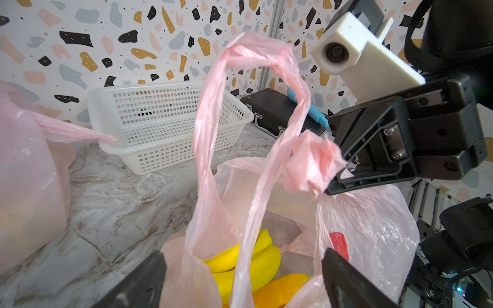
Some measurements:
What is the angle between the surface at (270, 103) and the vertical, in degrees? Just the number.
90

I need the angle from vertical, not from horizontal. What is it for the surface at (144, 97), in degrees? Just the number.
15

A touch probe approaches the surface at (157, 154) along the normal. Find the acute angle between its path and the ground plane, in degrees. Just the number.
16

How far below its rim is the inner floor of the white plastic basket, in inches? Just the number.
4

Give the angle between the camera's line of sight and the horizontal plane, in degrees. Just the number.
39

